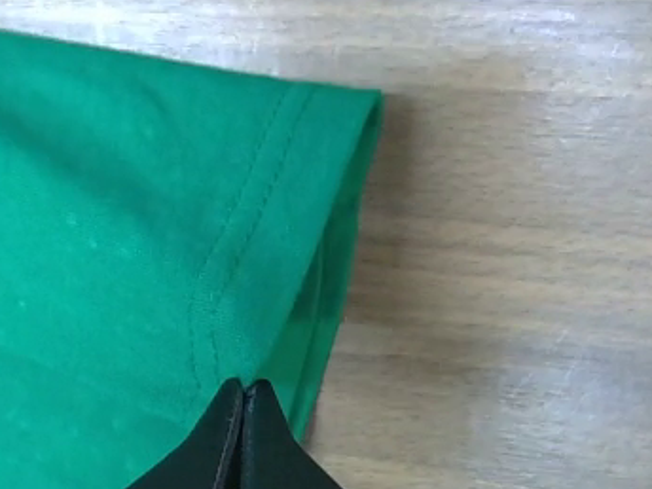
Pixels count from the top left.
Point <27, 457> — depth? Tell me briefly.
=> I'd estimate 21.4 centimeters.
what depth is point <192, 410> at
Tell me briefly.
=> The camera is 20.0 centimeters from point <192, 410>.
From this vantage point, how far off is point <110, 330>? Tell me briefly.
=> 19.7 centimeters, roughly.
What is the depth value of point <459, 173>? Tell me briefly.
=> About 18.2 centimeters from the camera.
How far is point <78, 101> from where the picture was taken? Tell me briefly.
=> About 18.9 centimeters.
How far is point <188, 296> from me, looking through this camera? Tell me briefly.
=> 18.9 centimeters from the camera.
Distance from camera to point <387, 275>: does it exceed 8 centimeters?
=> Yes
